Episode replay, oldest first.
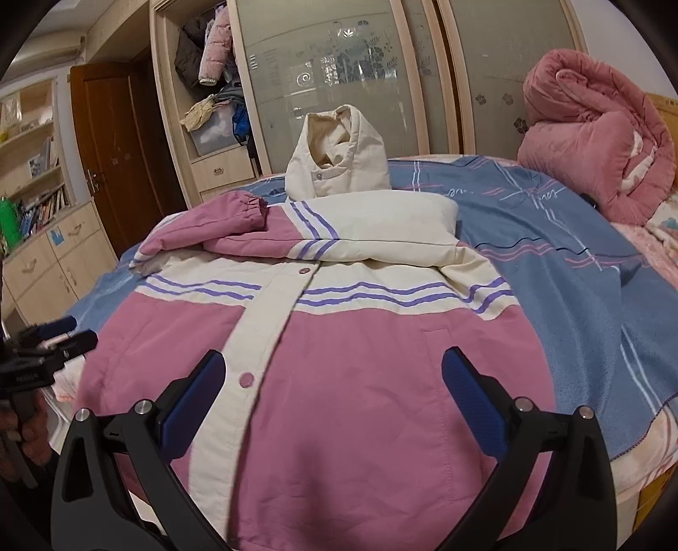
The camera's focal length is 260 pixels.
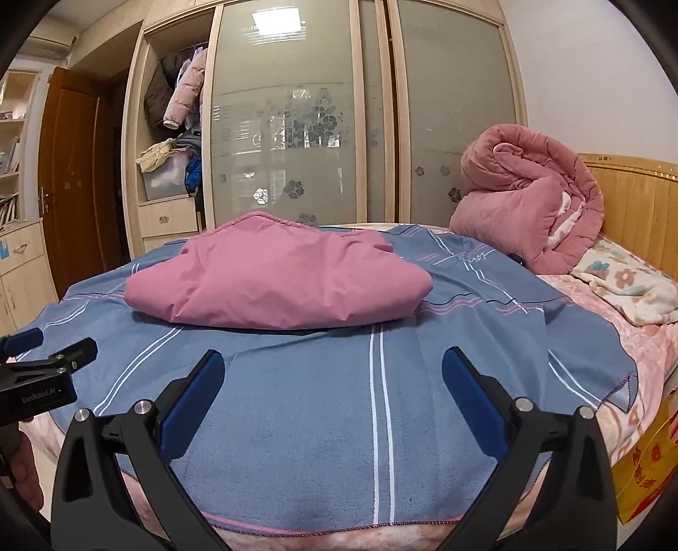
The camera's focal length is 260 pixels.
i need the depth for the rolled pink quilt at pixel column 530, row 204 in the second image The depth is 0.622 m.
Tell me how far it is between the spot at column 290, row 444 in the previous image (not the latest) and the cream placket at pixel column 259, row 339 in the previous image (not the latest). Around 0.106 m, point to point.
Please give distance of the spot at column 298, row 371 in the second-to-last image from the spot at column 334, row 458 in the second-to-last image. It's about 0.077 m.
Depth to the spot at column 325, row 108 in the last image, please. 1.053 m, roughly.
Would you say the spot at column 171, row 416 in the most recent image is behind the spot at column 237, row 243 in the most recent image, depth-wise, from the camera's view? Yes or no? no
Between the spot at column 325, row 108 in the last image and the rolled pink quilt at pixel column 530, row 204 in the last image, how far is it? roughly 0.967 m
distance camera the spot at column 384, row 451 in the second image It's 0.184 m away.
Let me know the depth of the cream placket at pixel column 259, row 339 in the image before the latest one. I'd say 0.233 m.
